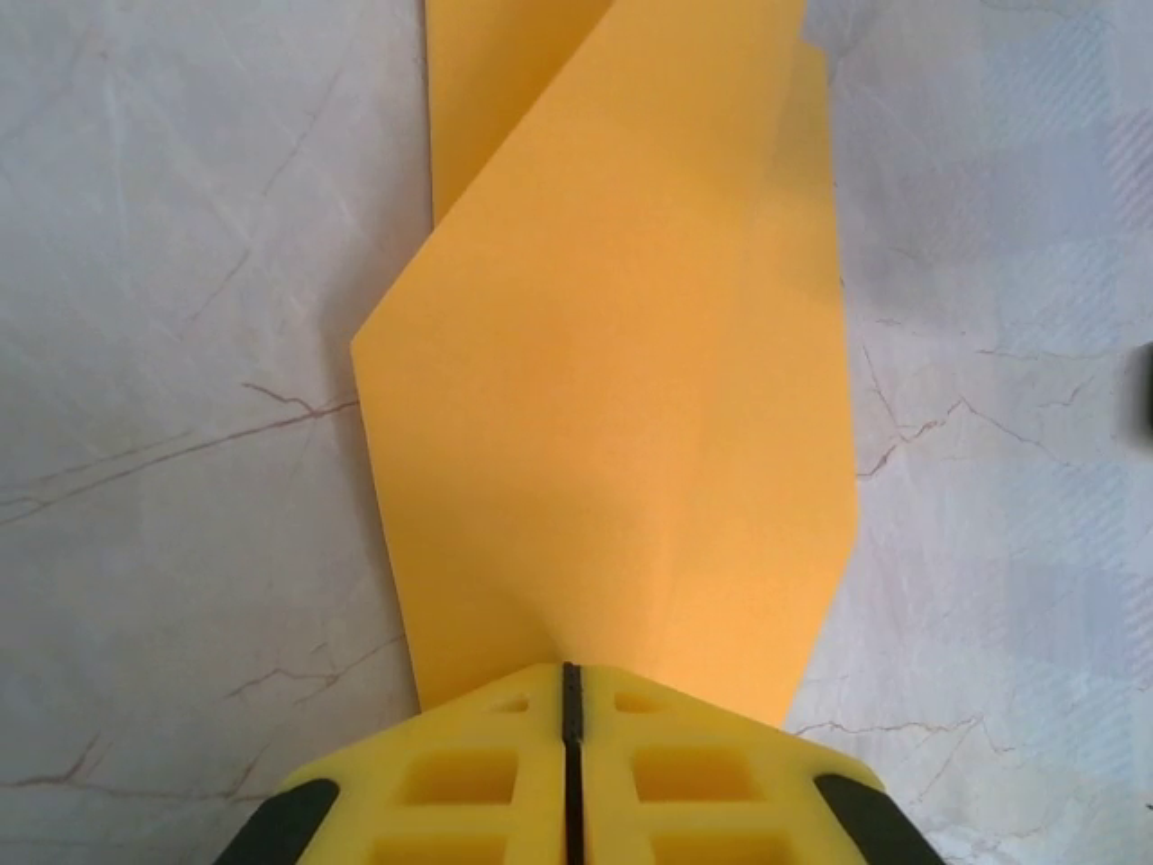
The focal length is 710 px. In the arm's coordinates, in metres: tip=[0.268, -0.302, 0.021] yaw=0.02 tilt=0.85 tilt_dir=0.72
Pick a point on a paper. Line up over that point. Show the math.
Paper: pixel (613, 397)
Where the gripper would land: (548, 693)
Gap right in the image: about 0.001 m
Gap up in the image: about 0.040 m
Image right, in the arm's axes = (cos(yaw), sin(yaw)) = (cos(0.02), sin(0.02)) = (1.000, 0.020)
Image up, in the arm's axes = (-sin(yaw), cos(yaw)) = (-0.020, 1.000)
Move = gap right * image right + gap up * image up = 0.001 * (1.000, 0.020) + 0.040 * (-0.020, 1.000) = (0.000, 0.040) m
Target = tip + move = (0.268, -0.302) + (0.000, 0.040) = (0.268, -0.262) m
Length of the move = sqrt(0.000^2 + 0.040^2) = 0.040 m
Lined up to begin with (within 0.02 m)? 0.040 >= 0.02, so no
